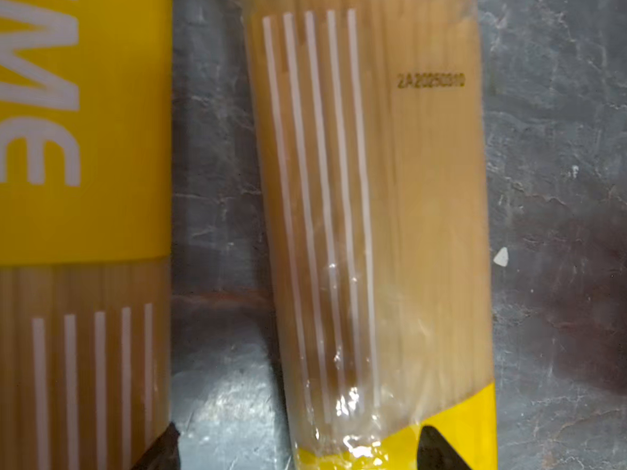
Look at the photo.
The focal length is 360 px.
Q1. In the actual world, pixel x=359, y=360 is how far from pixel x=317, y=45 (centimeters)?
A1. 8.6cm.

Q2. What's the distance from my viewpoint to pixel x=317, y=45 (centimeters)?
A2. 9.7cm.

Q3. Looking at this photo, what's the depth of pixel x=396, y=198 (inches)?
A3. 4.4in.

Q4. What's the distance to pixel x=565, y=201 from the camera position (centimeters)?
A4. 18.2cm.

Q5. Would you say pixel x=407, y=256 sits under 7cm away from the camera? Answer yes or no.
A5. No.

